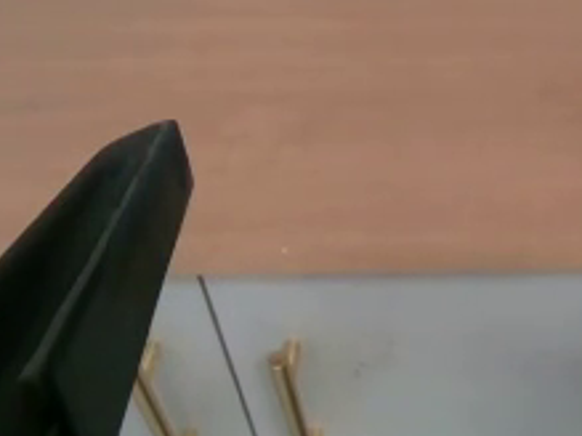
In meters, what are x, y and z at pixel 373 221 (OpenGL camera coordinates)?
(0.040, -0.002, -0.420)

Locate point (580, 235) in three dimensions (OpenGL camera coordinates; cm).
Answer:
(13.7, -0.9, -39.5)

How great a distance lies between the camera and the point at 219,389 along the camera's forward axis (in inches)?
20.22

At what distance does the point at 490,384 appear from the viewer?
0.487 meters

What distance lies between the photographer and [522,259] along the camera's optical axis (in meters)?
0.394

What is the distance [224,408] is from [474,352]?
6.24 inches

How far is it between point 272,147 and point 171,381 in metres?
0.146

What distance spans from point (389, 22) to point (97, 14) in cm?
19.1

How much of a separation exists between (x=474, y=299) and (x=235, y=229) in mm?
121

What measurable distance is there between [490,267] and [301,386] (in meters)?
0.155

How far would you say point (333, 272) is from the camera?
1.332ft

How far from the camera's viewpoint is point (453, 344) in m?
0.455

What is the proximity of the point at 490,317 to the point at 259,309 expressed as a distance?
4.56 inches

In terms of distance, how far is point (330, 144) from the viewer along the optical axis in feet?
1.522

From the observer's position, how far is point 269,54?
1.745ft

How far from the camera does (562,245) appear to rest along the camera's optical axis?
15.46 inches

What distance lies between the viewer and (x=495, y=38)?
515mm

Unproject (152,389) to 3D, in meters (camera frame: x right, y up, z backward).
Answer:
(-0.075, -0.095, -0.505)
